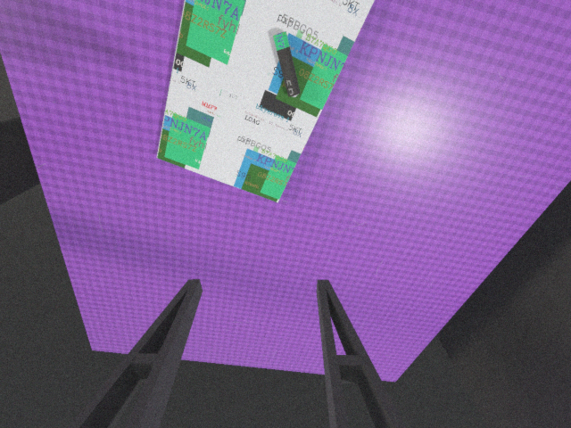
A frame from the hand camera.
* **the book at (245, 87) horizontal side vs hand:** left
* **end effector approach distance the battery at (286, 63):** 17.2 centimetres
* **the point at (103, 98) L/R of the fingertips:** left
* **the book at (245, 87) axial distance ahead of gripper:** 18.2 centimetres
